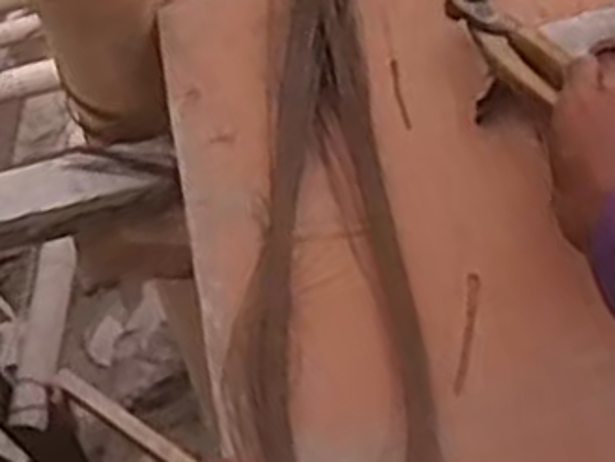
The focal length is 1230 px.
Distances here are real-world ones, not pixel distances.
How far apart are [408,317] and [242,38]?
0.724 feet

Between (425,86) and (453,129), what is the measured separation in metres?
0.035

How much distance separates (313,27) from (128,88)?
0.420 feet

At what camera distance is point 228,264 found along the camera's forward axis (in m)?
0.724

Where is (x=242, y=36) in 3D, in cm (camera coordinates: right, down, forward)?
(-4.2, -12.5, 79.2)

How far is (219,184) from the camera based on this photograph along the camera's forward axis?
0.750 metres

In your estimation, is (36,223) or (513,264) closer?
(513,264)

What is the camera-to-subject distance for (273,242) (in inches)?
28.64

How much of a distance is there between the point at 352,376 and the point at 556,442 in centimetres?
11.7

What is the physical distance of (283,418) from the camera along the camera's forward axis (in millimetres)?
675

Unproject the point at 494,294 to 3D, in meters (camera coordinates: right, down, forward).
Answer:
(0.107, 0.037, 0.700)

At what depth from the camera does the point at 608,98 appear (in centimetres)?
65.3

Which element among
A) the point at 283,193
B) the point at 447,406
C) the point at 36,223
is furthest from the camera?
the point at 36,223

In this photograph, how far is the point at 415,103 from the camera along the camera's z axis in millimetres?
761

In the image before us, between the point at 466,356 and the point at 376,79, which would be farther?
the point at 376,79

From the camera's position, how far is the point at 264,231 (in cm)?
73.1

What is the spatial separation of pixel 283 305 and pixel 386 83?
16.1 cm

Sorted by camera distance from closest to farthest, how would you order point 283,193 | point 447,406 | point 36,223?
point 447,406
point 283,193
point 36,223

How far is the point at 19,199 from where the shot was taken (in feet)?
2.841

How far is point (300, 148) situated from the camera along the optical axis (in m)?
0.753

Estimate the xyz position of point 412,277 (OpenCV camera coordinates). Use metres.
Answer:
(0.061, 0.027, 0.709)

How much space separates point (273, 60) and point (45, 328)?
1.900 meters

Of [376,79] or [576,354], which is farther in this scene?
[376,79]
